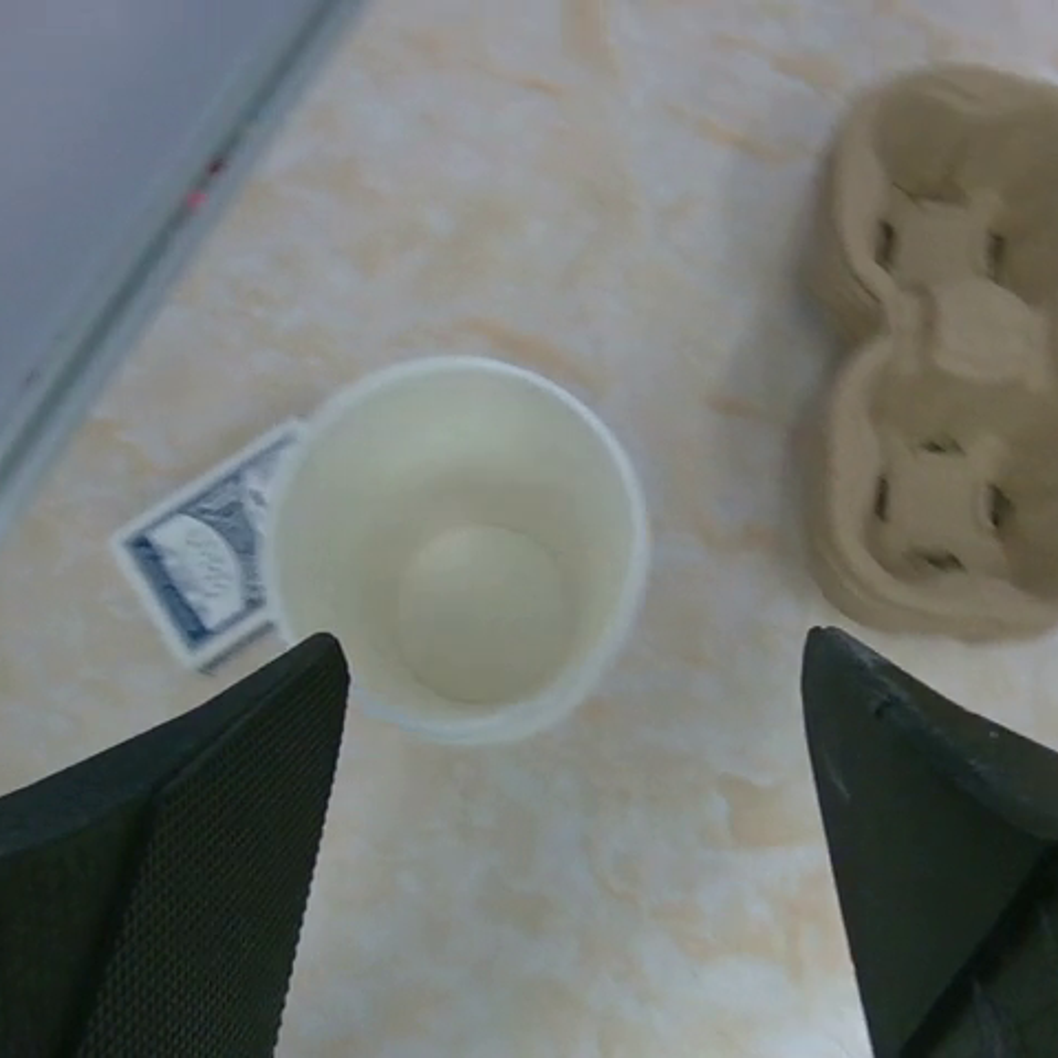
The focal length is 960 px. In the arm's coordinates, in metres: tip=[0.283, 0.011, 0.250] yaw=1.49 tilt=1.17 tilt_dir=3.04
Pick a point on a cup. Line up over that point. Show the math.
Cup: at (457, 538)
Going straight down, the gripper lands at: (542, 754)
Error right in the image ≈ -0.032 m
Error up in the image ≈ 0.069 m
Image right, in the arm's axes = (cos(yaw), sin(yaw)) = (cos(1.49), sin(1.49)) = (0.081, 0.997)
Image up, in the arm's axes = (-sin(yaw), cos(yaw)) = (-0.997, 0.081)
Move = error right * image right + error up * image up = -0.032 * (0.081, 0.997) + 0.069 * (-0.997, 0.081) = (-0.071, -0.026) m
New position = tip + move = (0.283, 0.011) + (-0.071, -0.026) = (0.212, -0.015) m
Length of the move = sqrt((-0.071)^2 + (-0.026)^2) = 0.076 m
Already lined up (within 0.02 m)? 0.076 >= 0.02, so no
